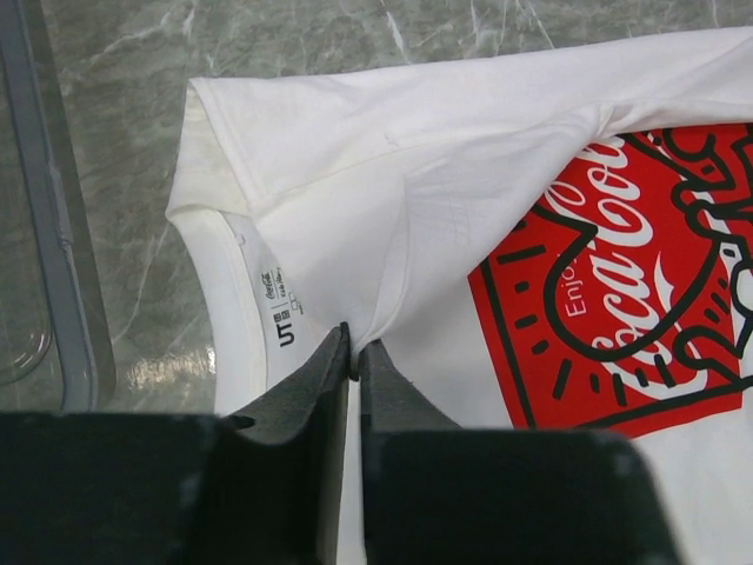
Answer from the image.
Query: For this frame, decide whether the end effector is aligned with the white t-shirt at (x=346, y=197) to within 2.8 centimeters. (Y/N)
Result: N
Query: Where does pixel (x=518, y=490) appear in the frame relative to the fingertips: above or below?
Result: below
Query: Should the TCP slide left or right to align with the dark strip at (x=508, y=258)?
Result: right
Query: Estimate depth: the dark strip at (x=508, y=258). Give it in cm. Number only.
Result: 30.0
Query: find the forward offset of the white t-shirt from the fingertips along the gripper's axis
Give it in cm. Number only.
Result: 14.4
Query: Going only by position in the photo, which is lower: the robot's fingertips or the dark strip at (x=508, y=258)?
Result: the robot's fingertips
